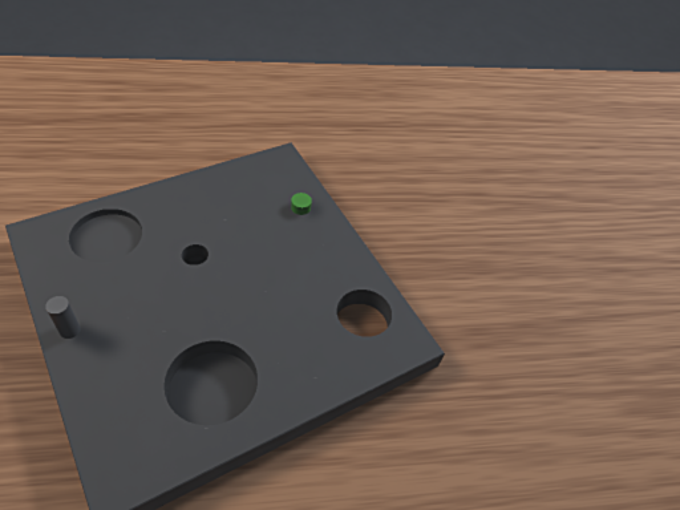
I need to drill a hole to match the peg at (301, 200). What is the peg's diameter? 1.2 centimeters
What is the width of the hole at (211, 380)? 4.4 centimeters
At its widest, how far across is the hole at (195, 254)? 1.5 centimeters
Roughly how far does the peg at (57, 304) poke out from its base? 2.3 centimeters
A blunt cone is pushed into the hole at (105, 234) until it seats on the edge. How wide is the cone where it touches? 3.9 centimeters
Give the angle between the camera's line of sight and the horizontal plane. 52 deg
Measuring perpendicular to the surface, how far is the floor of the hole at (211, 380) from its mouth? 1.2 centimeters
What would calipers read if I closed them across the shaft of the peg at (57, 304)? 1.0 centimeters
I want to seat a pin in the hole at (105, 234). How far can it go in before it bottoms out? 0.5 centimeters
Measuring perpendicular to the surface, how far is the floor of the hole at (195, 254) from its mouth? 1.1 centimeters
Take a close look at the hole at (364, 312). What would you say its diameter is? 3.0 centimeters
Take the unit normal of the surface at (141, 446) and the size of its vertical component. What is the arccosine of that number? 0 deg
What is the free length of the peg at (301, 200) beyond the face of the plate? 0.7 centimeters
